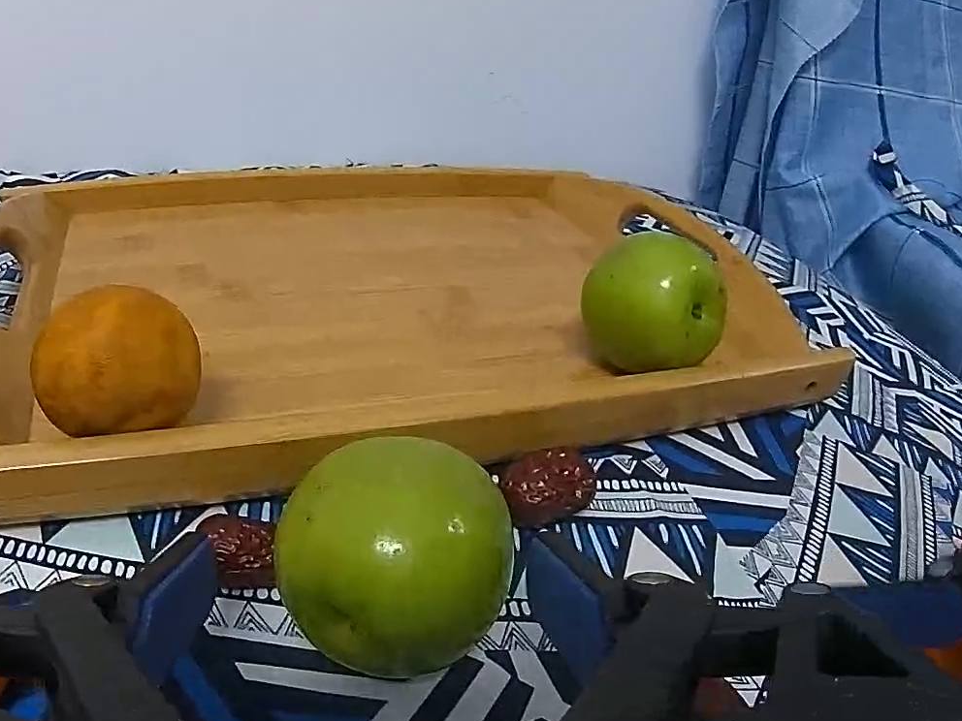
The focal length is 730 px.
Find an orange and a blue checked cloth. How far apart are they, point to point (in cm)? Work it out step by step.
Orange: pixel (115, 360), depth ≈ 18.4 cm
Blue checked cloth: pixel (913, 47), depth ≈ 53.8 cm
Offset in the image plane ≈ 70.5 cm
Depth offset = 53.8 - 18.4 = 35.4 cm
Total distance = sqrt(offset in the image plane^2 + depth offset^2) = sqrt(70.5^2 + 35.4^2) = 78.9 cm
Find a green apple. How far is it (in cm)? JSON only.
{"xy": [654, 299], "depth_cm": 24.6}
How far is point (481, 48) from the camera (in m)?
0.585
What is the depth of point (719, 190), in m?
0.702
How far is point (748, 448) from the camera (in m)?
0.259
